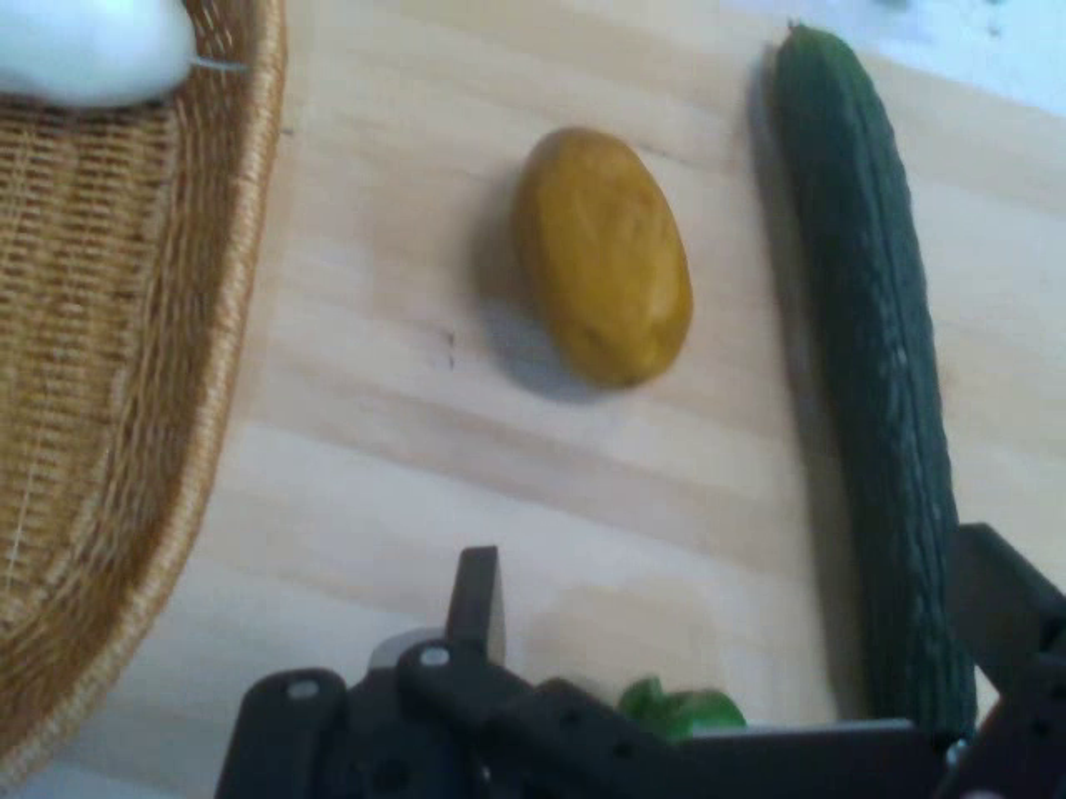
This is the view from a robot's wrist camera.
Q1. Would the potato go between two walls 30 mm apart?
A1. No.

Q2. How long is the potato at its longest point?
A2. 90 mm.

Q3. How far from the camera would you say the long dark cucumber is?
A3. 349 mm.

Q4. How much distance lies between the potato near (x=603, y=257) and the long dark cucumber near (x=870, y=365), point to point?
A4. 103 mm.

